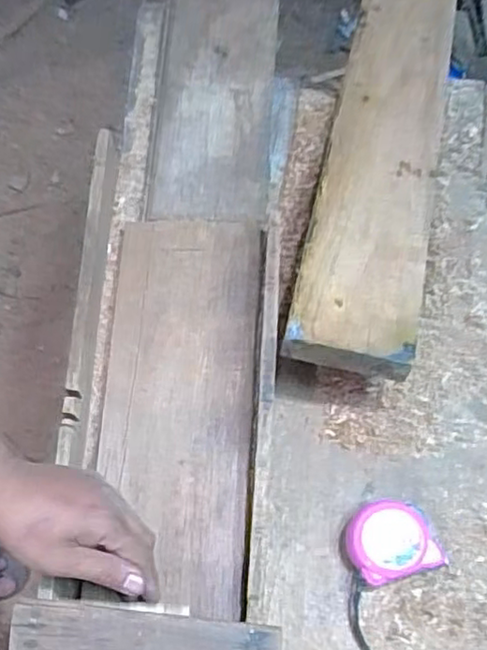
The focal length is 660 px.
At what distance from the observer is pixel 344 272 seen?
2.022 feet

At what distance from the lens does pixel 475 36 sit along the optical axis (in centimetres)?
151.2

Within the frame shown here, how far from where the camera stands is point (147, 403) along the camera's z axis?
1.795 feet

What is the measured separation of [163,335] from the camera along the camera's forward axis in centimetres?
57.9

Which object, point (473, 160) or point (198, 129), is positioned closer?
point (198, 129)

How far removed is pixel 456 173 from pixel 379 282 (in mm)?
230

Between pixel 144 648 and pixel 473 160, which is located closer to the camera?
pixel 144 648

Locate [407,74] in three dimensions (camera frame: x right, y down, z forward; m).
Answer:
(0.165, -0.252, 0.809)

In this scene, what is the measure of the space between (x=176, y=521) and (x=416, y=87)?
1.764 feet

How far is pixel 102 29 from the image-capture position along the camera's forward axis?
169.3 cm

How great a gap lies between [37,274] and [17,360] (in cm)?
19.6

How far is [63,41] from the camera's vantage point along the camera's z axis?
1673 mm

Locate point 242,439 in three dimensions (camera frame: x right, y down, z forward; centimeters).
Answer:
(-0.3, 9.5, 53.5)

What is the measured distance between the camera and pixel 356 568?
54.6 cm

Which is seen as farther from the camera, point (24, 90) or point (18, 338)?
point (24, 90)

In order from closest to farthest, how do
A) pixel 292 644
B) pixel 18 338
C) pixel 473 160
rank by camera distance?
pixel 292 644
pixel 473 160
pixel 18 338

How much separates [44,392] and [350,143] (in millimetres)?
796

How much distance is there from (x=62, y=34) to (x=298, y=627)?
1553 mm

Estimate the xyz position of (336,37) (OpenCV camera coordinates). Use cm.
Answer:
(18.9, -61.8, 171.1)

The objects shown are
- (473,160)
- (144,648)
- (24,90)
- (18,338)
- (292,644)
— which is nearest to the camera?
(144,648)

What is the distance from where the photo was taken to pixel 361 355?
1.853 feet

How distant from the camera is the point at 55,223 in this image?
1437 mm

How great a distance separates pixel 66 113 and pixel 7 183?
0.203m
